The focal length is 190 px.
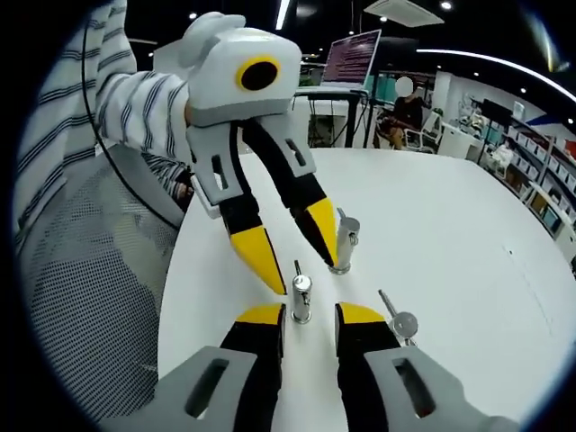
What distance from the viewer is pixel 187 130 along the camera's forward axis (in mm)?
105

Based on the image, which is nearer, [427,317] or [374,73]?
[427,317]

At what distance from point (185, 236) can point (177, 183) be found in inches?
24.40

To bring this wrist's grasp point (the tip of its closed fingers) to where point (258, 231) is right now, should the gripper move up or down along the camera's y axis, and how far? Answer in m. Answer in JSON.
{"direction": "up", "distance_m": 0.055}

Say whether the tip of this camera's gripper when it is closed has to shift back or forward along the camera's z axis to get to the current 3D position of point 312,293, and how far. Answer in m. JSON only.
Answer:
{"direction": "forward", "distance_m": 0.057}

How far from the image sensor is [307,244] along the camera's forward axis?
234mm

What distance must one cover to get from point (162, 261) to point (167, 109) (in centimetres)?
20.1

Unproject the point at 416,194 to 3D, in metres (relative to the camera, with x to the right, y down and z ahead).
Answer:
(0.237, -0.053, 0.337)

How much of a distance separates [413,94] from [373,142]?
2.793 ft

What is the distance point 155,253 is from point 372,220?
0.32m

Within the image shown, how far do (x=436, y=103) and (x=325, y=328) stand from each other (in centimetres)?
620.1

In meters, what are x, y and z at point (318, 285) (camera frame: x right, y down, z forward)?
(0.018, 0.067, 0.189)

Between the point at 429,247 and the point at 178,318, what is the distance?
328 mm

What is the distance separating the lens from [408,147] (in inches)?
73.91

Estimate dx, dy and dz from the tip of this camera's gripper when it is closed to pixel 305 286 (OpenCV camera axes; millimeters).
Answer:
(-1, -18, -4)

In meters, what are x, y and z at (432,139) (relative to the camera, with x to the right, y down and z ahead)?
(2.275, -1.395, 2.501)

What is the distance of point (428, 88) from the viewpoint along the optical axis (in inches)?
140.27

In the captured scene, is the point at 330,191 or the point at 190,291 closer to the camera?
the point at 190,291

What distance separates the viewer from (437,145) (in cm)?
251.5

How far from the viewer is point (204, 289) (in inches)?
7.04

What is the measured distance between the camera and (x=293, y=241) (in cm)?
23.8

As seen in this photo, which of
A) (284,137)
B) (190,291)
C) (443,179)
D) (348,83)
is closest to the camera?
(284,137)

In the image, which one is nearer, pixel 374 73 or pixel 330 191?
pixel 330 191

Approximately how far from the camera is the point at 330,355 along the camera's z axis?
0.433 ft

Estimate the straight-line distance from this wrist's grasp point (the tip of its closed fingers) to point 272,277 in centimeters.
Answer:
3.8

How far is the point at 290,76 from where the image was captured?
9.7 cm

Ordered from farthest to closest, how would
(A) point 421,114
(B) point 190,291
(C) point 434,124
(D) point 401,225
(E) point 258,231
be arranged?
1. (C) point 434,124
2. (A) point 421,114
3. (D) point 401,225
4. (B) point 190,291
5. (E) point 258,231
